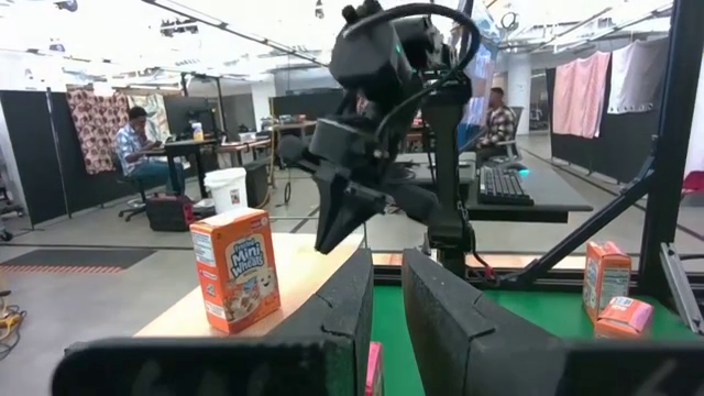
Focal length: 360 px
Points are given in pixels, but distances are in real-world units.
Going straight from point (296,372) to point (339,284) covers 0.044 metres.
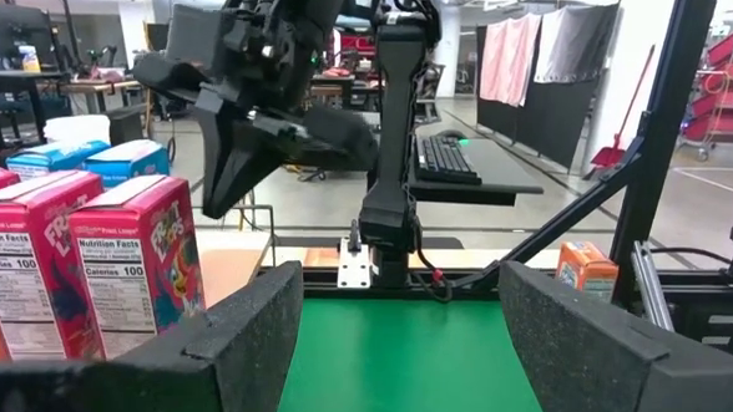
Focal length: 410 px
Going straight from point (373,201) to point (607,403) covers 0.516 metres.
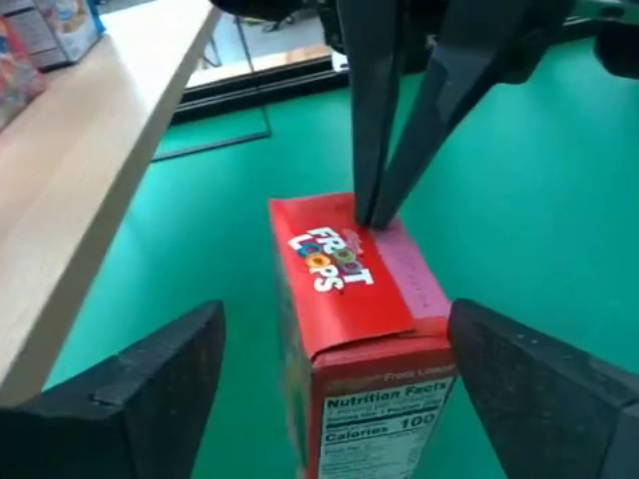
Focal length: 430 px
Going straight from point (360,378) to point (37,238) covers 0.104 metres.
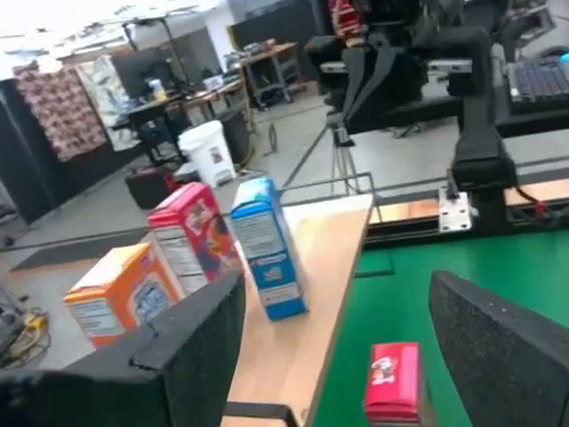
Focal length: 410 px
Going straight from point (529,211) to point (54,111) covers 5.784 metres.
